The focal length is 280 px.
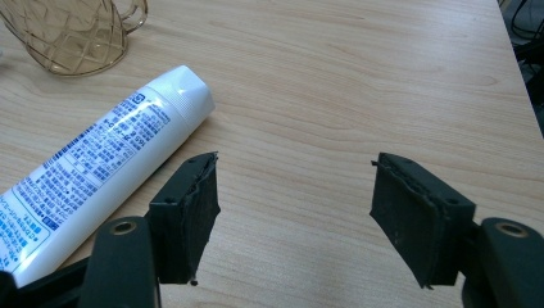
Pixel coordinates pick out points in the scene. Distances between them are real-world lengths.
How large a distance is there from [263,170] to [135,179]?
0.233 feet

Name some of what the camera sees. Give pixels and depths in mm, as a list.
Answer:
- cup (69, 32): 194 mm

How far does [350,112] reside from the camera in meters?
0.200

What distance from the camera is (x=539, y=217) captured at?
154mm

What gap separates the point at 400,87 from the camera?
0.216 m

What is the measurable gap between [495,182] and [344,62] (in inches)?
5.41

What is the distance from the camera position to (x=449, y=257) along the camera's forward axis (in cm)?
6.8

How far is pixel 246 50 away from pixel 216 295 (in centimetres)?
19.2

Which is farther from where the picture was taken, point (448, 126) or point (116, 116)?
point (448, 126)

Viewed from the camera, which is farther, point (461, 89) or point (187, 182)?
point (461, 89)

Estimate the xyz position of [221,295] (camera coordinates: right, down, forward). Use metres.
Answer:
(-0.023, 0.066, 0.128)

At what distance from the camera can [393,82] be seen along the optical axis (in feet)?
0.719

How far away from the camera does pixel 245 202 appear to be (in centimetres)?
15.7

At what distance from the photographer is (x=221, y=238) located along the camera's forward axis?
14.4cm

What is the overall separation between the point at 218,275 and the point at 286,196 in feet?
0.178

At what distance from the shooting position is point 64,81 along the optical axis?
0.215 metres

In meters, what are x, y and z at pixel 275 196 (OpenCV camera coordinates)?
(0.002, 0.025, 0.159)

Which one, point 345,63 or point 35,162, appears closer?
point 35,162
